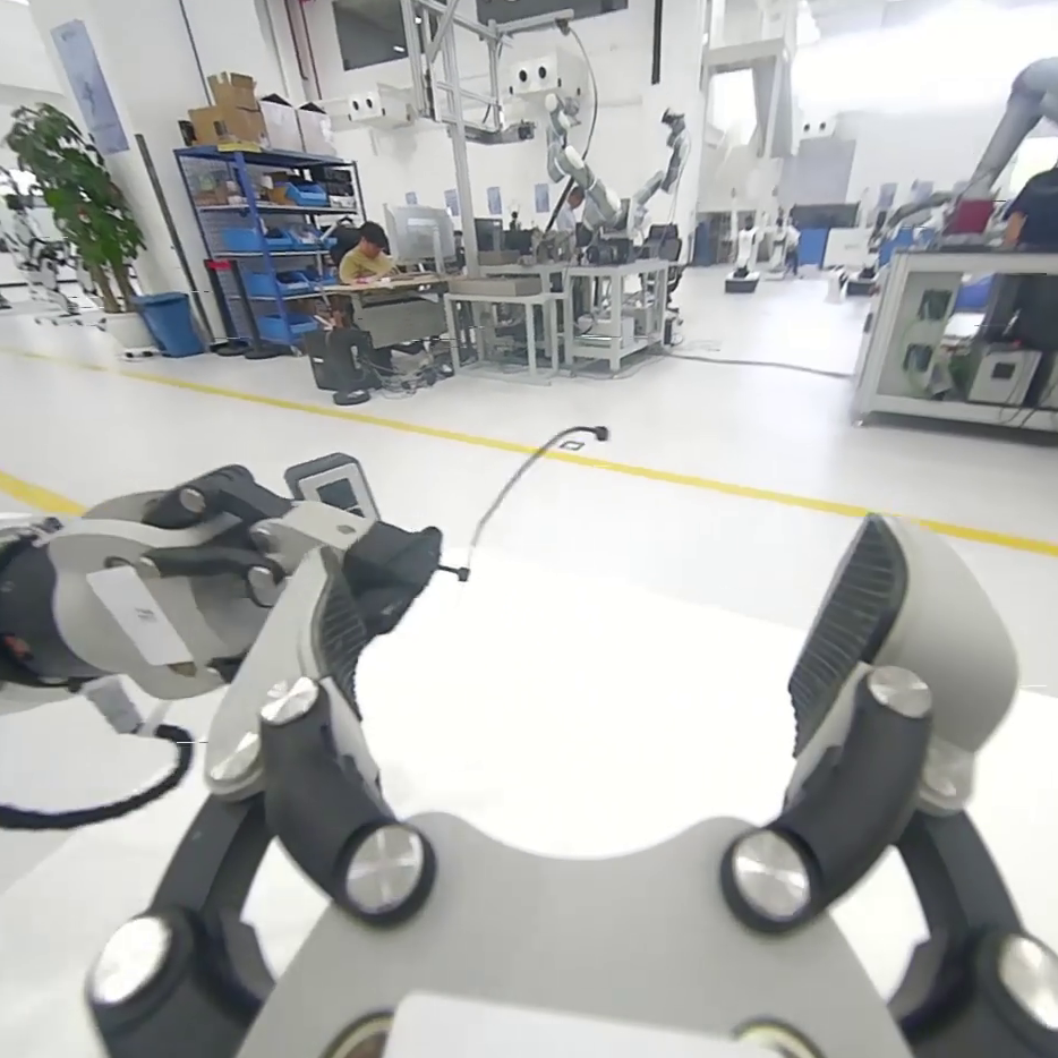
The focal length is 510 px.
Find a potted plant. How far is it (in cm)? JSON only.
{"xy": [88, 205], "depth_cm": 408.9}
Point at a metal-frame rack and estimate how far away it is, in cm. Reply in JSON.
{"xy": [249, 264], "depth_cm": 447.9}
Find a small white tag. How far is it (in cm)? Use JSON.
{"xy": [118, 588], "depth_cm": 16.4}
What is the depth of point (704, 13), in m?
5.23
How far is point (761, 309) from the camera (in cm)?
586.8
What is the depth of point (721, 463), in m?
2.60
